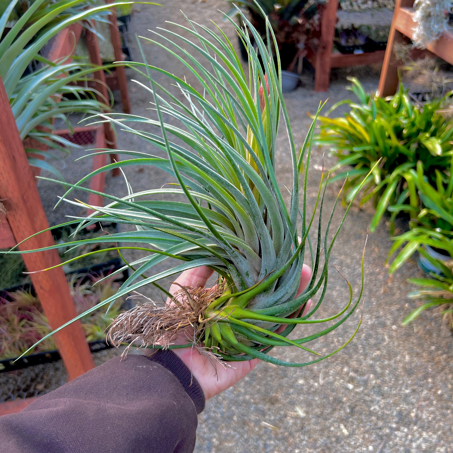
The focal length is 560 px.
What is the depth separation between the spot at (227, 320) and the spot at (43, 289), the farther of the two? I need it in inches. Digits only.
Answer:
5.5
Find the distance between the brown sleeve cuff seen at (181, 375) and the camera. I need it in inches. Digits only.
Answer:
23.9
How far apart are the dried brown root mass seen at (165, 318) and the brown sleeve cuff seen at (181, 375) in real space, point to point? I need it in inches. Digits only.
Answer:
2.9
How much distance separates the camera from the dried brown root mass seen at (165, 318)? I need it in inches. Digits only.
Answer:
22.9
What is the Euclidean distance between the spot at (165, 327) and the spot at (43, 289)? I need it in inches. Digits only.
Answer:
7.9
